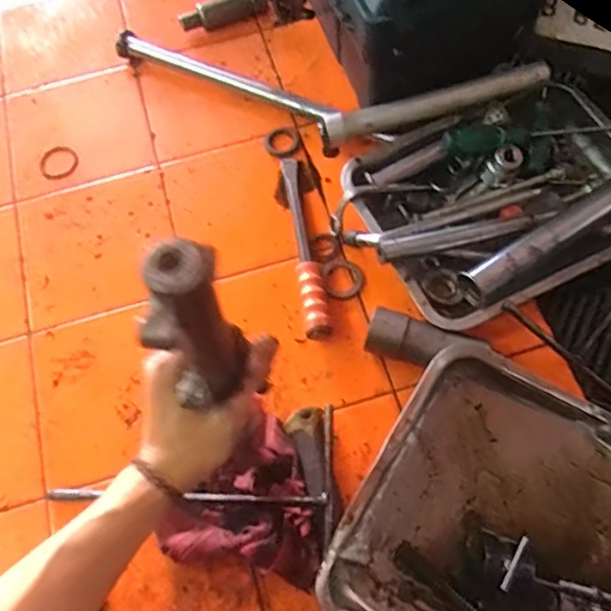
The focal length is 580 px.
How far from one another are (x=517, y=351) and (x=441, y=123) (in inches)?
12.47

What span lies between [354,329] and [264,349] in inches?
11.21

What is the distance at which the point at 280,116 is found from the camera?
0.829 metres

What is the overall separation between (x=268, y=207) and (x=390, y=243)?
195mm

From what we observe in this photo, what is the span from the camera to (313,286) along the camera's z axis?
2.248 ft

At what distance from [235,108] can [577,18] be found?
48.8cm

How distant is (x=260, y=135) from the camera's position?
81.8cm

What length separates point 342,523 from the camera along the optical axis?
54.3 cm

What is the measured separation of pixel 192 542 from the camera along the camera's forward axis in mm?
584

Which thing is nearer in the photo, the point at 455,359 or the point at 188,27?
the point at 455,359

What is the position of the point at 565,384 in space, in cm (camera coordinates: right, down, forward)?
(29.3, 8.9, 65.0)

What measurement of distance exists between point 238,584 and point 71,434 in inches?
9.86

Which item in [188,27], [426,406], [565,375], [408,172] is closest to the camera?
[426,406]

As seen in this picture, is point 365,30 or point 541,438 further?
point 365,30

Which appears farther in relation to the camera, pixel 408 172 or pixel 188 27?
pixel 188 27

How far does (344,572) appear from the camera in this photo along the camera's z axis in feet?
1.773

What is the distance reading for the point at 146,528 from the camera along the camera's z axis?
0.392 m

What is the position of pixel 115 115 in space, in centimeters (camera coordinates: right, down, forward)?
(-27.9, -27.9, 84.6)

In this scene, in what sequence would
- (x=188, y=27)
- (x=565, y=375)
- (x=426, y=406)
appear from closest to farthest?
(x=426, y=406)
(x=565, y=375)
(x=188, y=27)

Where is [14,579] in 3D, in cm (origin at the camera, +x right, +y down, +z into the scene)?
(-18.0, 17.0, 35.6)

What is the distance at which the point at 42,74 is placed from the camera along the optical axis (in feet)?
2.946

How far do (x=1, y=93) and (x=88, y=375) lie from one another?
1.628 feet

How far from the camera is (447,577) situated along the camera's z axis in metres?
0.566
